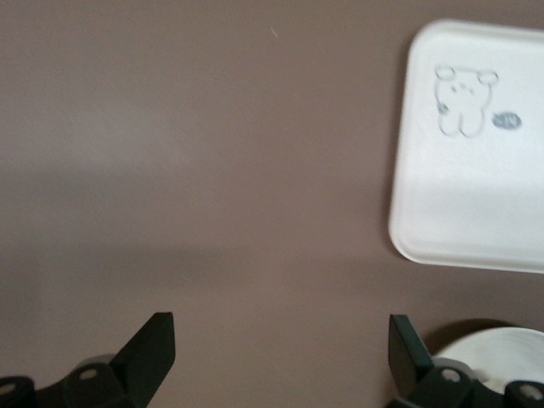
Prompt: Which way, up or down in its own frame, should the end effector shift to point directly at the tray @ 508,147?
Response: Move the gripper up.

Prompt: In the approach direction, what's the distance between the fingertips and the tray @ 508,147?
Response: 18.8 cm more.

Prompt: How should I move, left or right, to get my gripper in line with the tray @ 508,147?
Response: I'm going with right.

